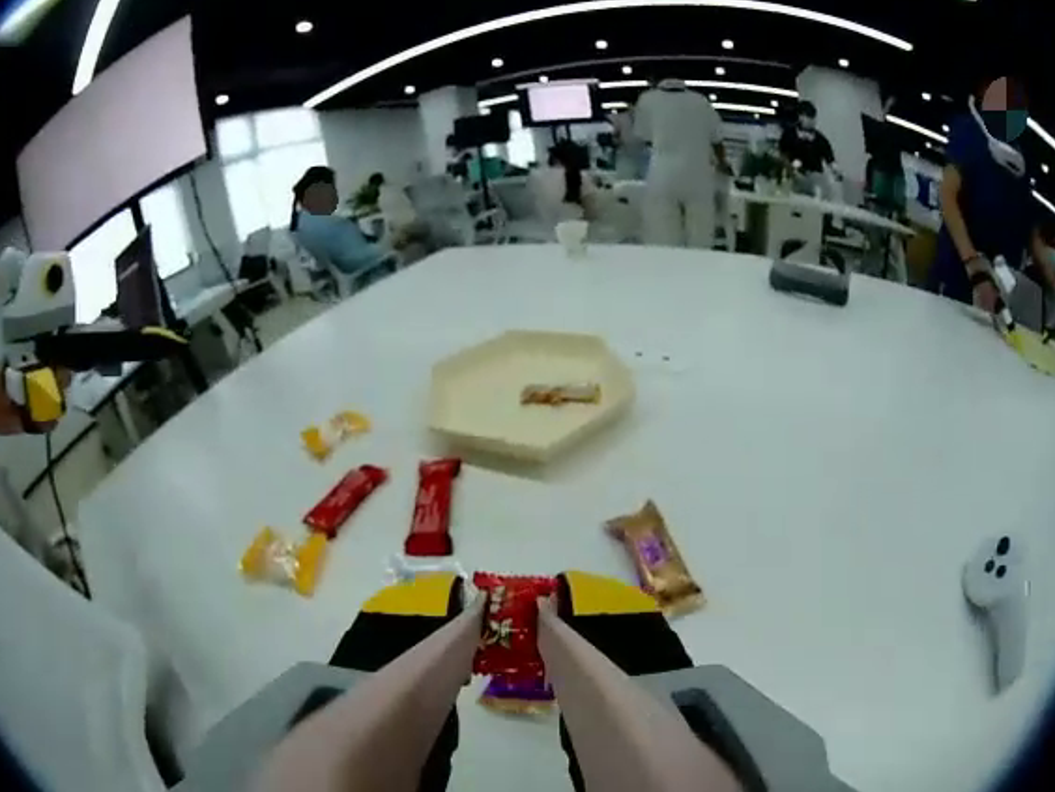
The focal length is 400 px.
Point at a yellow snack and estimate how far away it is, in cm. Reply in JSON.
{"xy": [320, 440], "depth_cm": 37.1}
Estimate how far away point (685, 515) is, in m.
0.26
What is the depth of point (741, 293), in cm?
59.9
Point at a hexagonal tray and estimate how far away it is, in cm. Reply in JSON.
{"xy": [477, 384], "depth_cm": 44.3}
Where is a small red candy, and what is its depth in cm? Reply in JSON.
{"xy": [507, 652], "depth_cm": 9.8}
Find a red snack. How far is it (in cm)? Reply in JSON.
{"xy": [427, 540], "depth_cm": 26.4}
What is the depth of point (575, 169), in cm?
212.0
